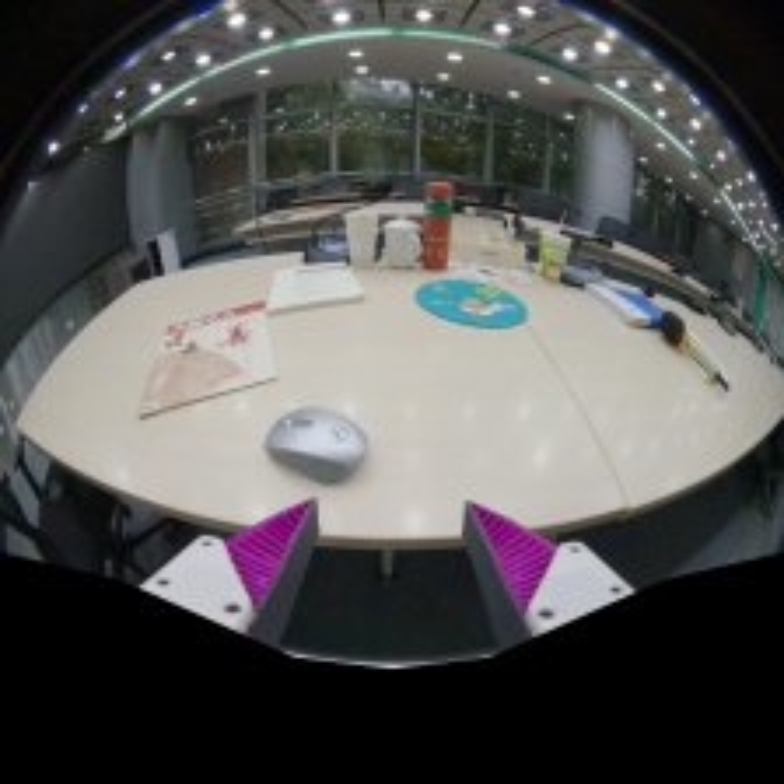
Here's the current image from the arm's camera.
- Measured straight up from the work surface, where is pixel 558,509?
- Relative to the work surface, the height of pixel 558,509 is 0 mm.
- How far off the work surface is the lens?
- The lens's height over the work surface is 228 mm.
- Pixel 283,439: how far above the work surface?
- Pixel 283,439 is 28 mm above the work surface.
